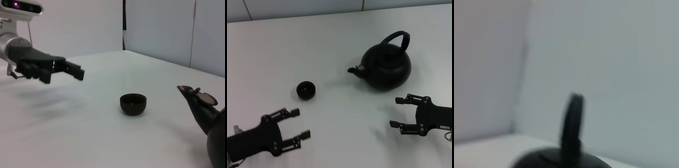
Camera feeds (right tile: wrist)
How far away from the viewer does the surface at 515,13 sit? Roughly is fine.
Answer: It's 85 cm away.
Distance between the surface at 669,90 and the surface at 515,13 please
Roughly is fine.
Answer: 35 cm
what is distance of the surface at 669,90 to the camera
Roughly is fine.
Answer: Estimated at 82 cm.
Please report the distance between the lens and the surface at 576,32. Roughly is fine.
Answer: The depth is 89 cm.
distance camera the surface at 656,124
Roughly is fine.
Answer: That's 83 cm.
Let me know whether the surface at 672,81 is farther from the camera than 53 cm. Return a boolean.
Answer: true
